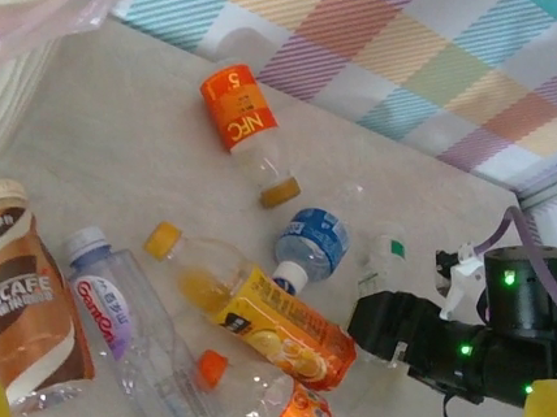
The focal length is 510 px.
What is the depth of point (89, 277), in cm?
35.8
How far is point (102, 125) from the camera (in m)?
0.48
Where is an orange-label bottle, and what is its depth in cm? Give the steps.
Location: (236, 103)
Opposite edges: (218, 71), (252, 136)
Size in the image = √((252 − 218)² + (136 − 71)²) = 73 px
Actual size ≈ 7.6 cm
Depth = focal length × actual size ÷ size in the image = 510 × 7.6 ÷ 73 = 53.1 cm
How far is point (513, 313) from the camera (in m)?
0.38
